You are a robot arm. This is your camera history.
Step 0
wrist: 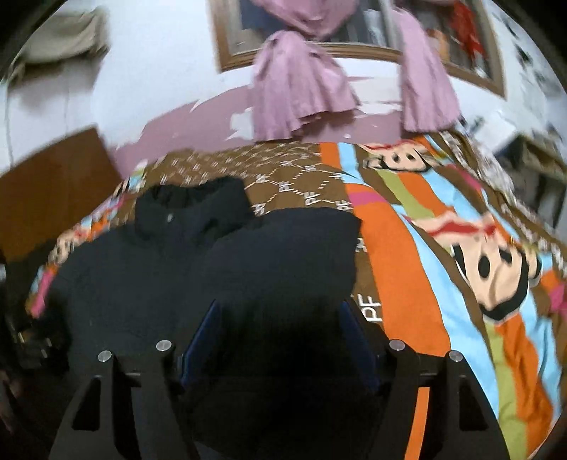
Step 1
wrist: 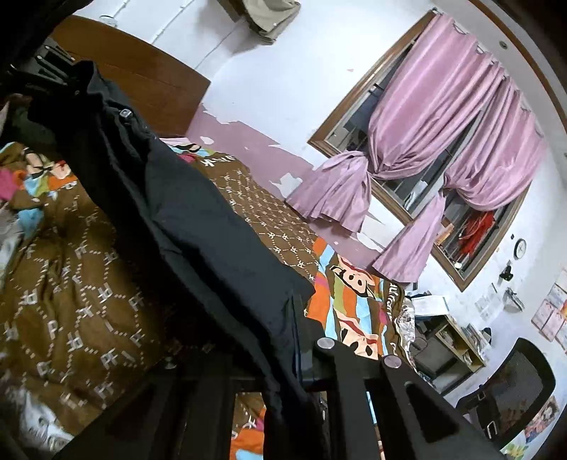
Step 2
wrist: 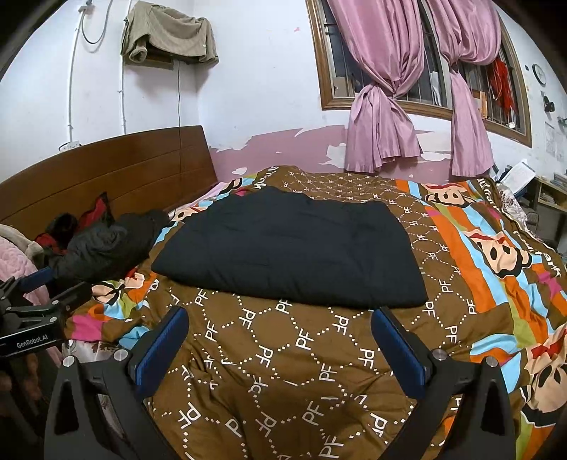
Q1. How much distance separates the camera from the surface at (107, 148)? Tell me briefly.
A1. Approximately 683mm.

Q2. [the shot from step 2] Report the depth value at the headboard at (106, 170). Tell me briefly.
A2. Approximately 700mm.

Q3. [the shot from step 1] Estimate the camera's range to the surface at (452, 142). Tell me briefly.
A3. That's 1099mm.

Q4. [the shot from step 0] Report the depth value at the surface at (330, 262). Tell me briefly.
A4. 207mm from the camera.

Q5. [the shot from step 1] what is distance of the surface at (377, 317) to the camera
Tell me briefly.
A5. I'd estimate 966mm.

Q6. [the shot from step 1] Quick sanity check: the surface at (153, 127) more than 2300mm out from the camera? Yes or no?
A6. No.

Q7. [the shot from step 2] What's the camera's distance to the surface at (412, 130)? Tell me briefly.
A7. That's 1003mm.

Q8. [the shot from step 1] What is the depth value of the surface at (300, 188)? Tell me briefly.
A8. Somewhere near 1374mm.

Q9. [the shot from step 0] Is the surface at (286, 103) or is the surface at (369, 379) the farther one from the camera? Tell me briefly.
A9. The surface at (286, 103) sits farther back.

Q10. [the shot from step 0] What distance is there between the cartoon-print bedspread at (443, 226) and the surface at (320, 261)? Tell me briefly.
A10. approx 360mm

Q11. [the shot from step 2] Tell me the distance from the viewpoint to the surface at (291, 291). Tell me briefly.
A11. Looks like 357mm.

